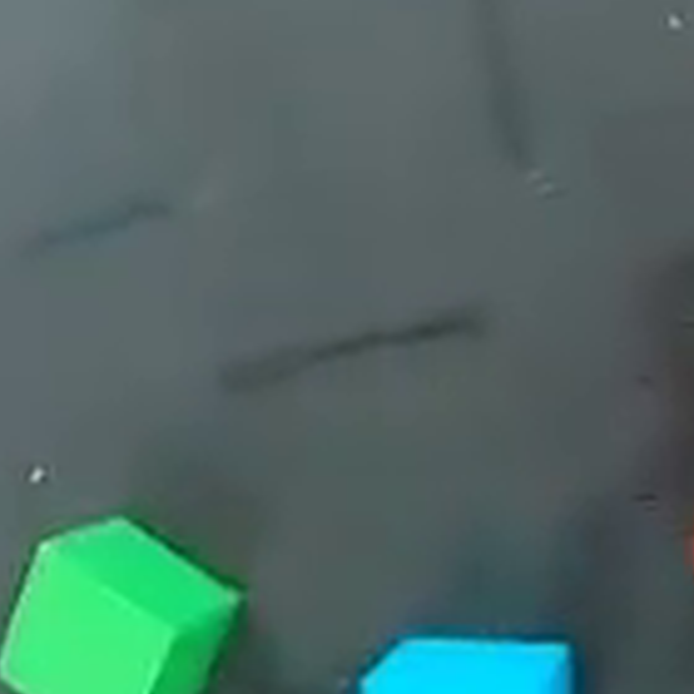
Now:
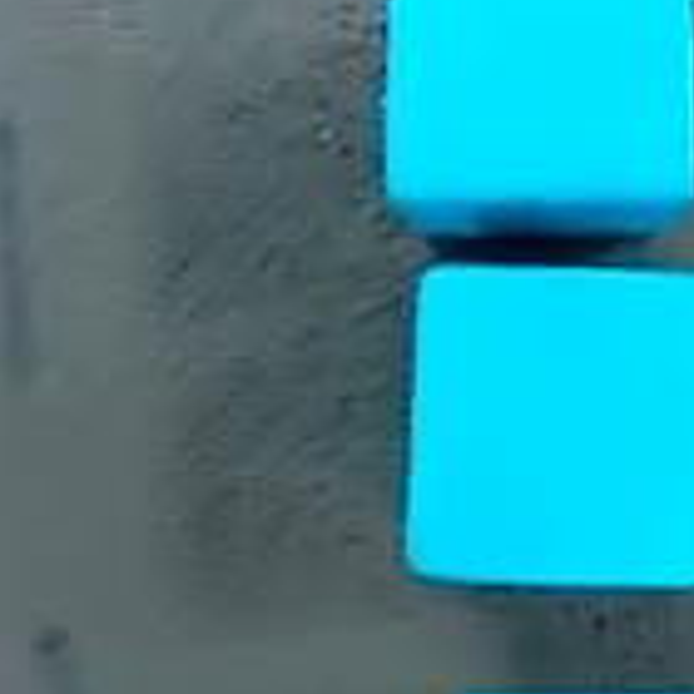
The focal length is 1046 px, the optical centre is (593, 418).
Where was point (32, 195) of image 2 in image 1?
out of view
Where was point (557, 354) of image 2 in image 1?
out of view
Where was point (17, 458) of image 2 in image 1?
out of view
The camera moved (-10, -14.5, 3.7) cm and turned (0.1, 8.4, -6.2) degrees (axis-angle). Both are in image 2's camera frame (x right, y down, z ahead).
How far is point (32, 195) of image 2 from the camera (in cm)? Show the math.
Match in image 1: out of view, so can't triangulate
Depth ≈ 12.6 cm
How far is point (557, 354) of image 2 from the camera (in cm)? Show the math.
Match in image 1: out of view, so can't triangulate
Depth ≈ 9.9 cm
